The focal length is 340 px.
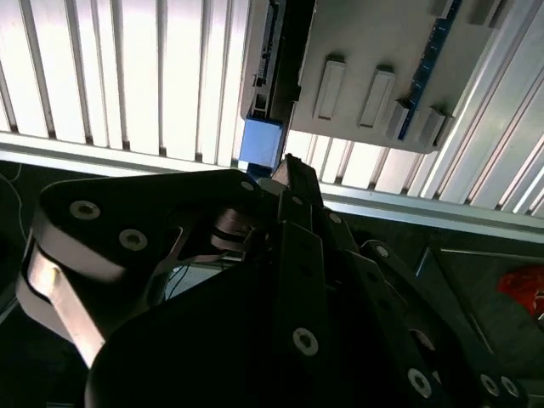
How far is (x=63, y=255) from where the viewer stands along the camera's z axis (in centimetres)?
7.3

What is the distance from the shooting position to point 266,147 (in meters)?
0.191

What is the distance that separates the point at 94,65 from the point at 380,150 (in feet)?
0.981

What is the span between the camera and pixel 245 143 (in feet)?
0.627

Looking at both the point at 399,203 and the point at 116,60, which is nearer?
the point at 116,60

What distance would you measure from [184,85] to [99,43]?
8.3cm

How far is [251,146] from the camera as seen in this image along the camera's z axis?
19.2 centimetres

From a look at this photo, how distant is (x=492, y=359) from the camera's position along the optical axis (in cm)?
9.2

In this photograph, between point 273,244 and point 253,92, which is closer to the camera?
point 273,244

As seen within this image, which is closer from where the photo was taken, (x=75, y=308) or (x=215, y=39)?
(x=75, y=308)

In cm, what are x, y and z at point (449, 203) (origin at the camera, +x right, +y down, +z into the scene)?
(21.0, 0.3, 39.4)

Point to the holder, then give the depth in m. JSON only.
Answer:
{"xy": [365, 35], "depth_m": 0.291}

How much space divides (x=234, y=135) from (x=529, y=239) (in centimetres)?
38.9

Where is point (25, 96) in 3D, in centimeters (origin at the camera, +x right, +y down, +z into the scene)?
(-25.0, -10.7, 33.9)

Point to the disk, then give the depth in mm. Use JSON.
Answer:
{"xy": [269, 76], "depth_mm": 175}

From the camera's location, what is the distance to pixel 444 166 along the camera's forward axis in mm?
366

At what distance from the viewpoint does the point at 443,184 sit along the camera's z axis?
1.254 feet

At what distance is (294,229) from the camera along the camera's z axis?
0.330 ft

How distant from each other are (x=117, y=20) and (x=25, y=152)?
0.623 feet
